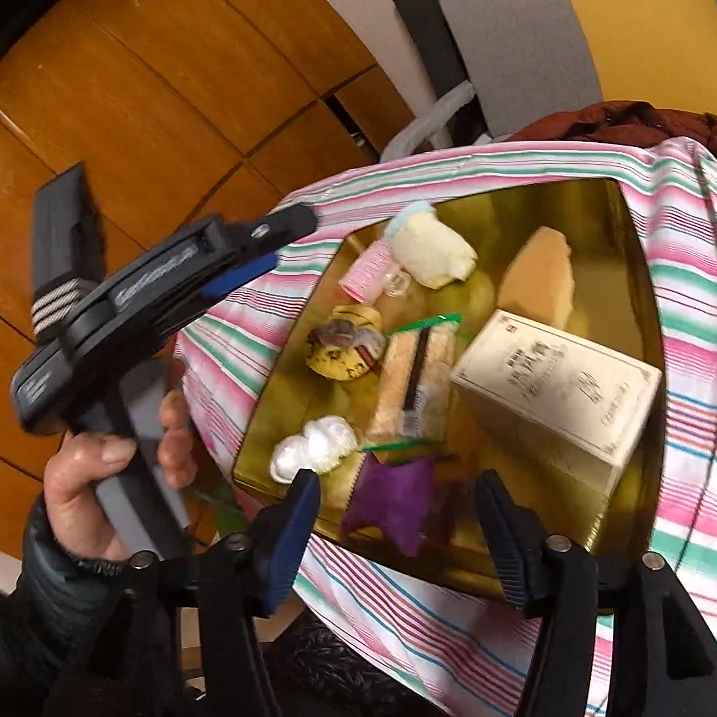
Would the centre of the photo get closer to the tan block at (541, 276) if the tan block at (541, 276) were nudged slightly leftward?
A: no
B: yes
B
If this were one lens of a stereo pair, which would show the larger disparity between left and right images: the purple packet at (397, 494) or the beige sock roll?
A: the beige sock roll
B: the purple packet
B
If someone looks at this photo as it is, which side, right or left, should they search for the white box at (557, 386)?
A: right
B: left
A
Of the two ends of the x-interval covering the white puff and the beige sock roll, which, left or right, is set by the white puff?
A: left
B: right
A
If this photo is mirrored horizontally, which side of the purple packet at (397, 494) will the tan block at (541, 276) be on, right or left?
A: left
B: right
A
